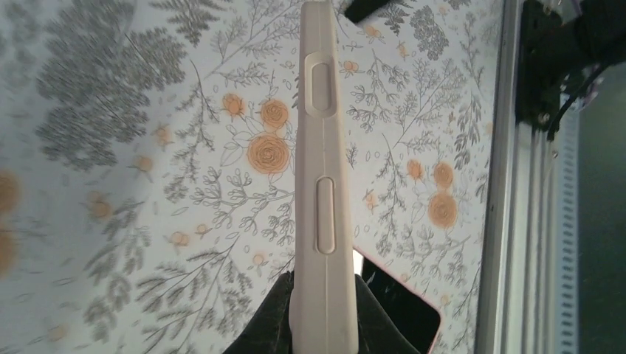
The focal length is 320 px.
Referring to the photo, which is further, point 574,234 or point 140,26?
point 574,234

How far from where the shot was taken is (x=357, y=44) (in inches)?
14.03

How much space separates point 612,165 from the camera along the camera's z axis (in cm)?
47.1

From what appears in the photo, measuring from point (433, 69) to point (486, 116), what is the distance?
9.4cm

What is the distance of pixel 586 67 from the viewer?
15.28 inches

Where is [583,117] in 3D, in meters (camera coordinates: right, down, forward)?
(0.400, -0.087, 0.470)

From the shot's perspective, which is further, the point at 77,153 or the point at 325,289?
the point at 77,153

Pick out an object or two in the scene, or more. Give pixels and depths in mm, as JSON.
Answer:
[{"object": "case", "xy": [321, 147], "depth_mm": 79}]

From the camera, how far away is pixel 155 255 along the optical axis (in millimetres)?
252

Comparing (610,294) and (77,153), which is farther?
(610,294)

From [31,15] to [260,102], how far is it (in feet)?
0.627

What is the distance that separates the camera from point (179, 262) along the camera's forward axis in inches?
10.11

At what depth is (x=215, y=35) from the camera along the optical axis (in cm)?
30.1

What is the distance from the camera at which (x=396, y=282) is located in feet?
1.005

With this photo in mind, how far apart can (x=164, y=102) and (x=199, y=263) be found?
14.1cm

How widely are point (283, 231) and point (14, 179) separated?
8.07 inches

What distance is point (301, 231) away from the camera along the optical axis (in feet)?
0.236

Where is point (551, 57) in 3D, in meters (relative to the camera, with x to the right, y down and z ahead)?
(0.306, -0.153, 0.409)
